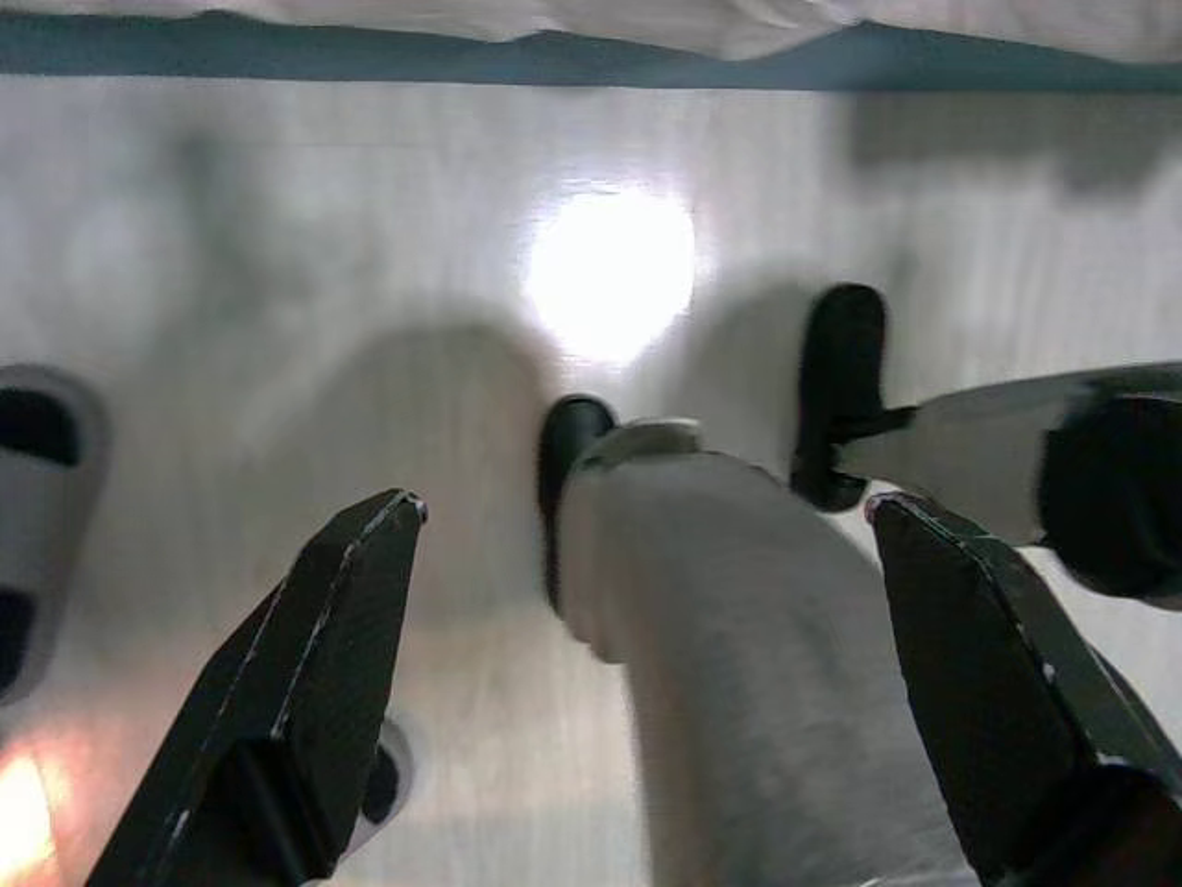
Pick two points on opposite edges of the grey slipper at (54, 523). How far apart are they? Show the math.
Physical size ≈ 19.7 cm
Endpoints: (54, 370), (54, 640)
Size in pixels = 640 − 370 = 270 px
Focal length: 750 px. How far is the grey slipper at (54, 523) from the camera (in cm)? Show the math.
Distance from the camera = focal length × physical size ÷ size in pixels = 750 × 19.7 ÷ 270 = 54.7 cm
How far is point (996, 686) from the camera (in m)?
0.078
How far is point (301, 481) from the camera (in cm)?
56.3
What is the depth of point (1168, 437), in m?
0.293
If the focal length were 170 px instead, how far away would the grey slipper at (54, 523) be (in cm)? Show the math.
Distance from the camera = focal length × physical size ÷ size in pixels = 170 × 19.7 ÷ 270 = 12.4 cm
